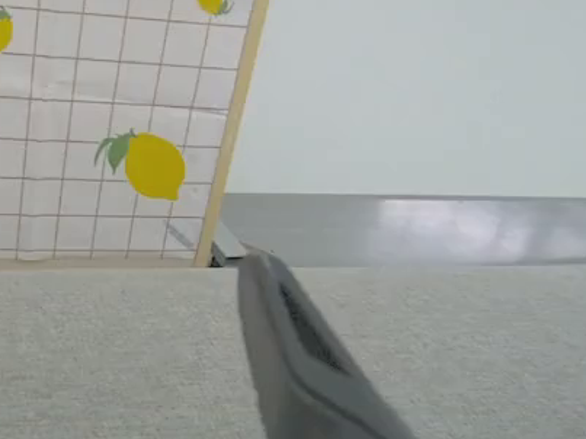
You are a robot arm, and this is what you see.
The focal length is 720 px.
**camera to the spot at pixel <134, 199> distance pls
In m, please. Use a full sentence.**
The spot at pixel <134, 199> is at a depth of 0.882 m.

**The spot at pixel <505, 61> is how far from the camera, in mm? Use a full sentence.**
The range from the camera to the spot at pixel <505, 61> is 1271 mm.

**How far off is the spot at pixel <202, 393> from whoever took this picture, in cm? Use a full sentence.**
In this image, the depth of the spot at pixel <202, 393> is roughly 28.5 cm.

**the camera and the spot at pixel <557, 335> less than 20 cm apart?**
no

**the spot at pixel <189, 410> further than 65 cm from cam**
no

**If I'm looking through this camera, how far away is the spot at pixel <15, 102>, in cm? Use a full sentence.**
The depth of the spot at pixel <15, 102> is 75.3 cm.

